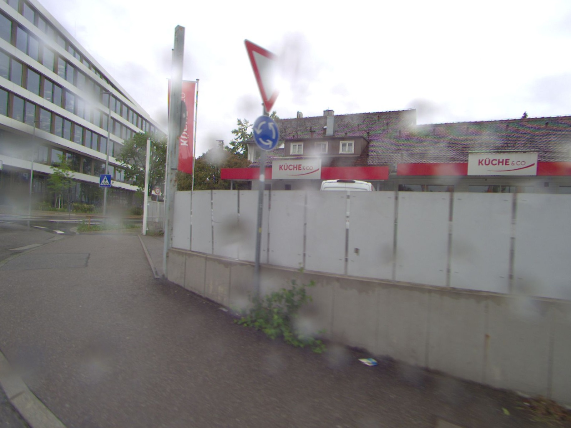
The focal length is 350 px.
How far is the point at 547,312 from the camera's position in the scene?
3065mm

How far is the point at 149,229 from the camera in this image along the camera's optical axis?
14.9 meters

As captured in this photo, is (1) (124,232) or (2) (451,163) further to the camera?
(2) (451,163)

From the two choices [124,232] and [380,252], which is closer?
[380,252]

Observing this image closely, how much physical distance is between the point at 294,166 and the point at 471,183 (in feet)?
31.8

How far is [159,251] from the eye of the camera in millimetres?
9510

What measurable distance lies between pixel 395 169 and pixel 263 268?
16.4 metres

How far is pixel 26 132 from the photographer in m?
45.7

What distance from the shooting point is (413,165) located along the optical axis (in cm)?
1847

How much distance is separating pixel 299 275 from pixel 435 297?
1.43m

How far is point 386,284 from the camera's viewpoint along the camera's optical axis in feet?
11.9

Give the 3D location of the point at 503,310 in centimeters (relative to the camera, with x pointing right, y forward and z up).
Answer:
(197, 319, -84)

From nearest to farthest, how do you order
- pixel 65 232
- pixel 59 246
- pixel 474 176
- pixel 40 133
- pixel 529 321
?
pixel 529 321 → pixel 59 246 → pixel 65 232 → pixel 474 176 → pixel 40 133

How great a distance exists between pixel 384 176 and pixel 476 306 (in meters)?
14.2

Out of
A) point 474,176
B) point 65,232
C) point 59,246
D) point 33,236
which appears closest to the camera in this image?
point 59,246

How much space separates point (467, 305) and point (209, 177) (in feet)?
71.2

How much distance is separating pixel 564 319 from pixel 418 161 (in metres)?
17.8

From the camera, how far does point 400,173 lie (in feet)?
61.3

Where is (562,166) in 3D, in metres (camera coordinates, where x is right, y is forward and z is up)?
(12.42, 15.96, 2.07)

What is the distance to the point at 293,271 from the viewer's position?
4170mm

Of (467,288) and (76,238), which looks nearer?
(467,288)

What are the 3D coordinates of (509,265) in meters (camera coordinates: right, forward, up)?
(2.06, 3.25, -0.46)

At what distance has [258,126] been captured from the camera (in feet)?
14.0
